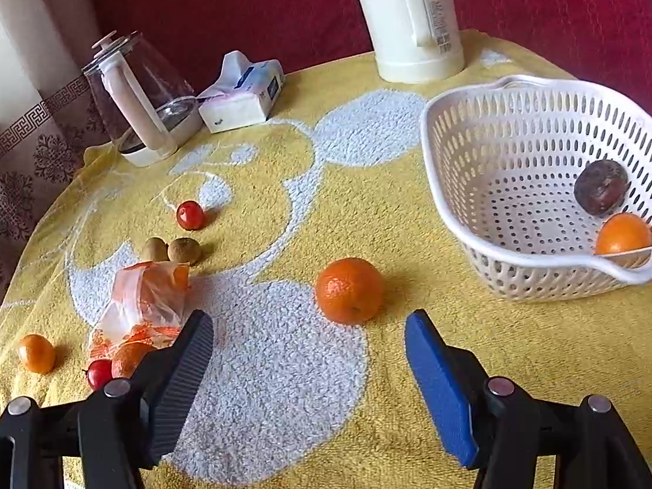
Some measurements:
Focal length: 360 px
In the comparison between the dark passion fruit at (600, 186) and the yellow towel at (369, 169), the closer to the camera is the dark passion fruit.
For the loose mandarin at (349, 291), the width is 4 centimeters.
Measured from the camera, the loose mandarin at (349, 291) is 19 centimeters away.
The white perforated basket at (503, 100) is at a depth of 22 centimeters.
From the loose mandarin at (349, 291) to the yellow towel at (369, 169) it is 16 centimeters.
